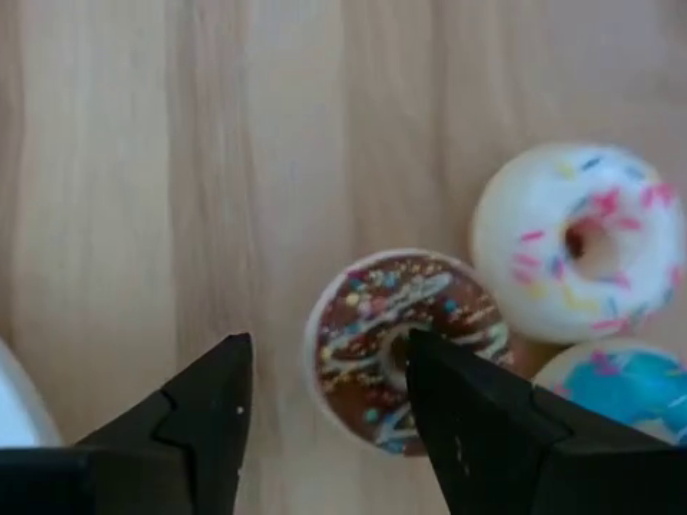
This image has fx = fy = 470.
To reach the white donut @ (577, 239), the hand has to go right.
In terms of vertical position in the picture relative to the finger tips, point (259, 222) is further up.
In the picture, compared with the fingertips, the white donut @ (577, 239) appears higher.
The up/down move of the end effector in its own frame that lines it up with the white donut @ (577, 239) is 2 centimeters up.
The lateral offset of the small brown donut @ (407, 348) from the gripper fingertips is 2 centimeters to the right.
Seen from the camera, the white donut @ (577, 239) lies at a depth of 11 centimeters.
